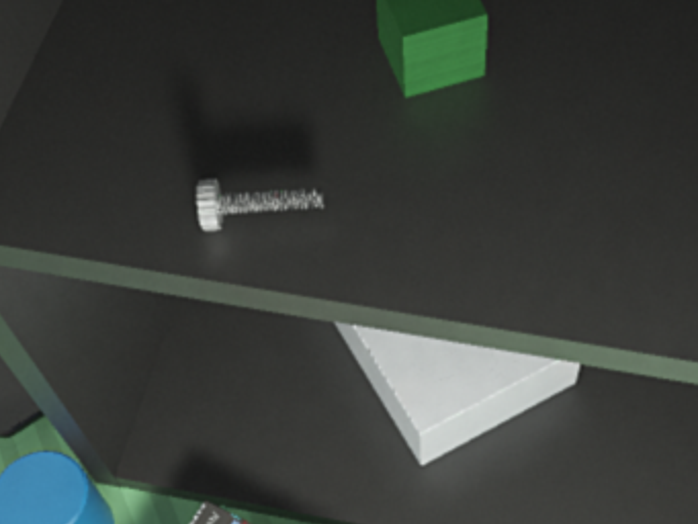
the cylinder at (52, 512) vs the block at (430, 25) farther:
cylinder
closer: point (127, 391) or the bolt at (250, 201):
bolt at (250, 201)
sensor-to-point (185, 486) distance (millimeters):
648
